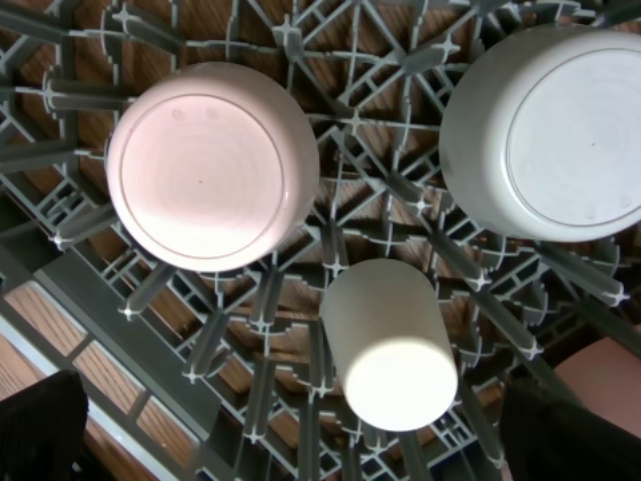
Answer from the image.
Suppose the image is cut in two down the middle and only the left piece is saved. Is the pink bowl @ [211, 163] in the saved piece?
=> yes
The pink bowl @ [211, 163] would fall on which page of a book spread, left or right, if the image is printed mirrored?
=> right
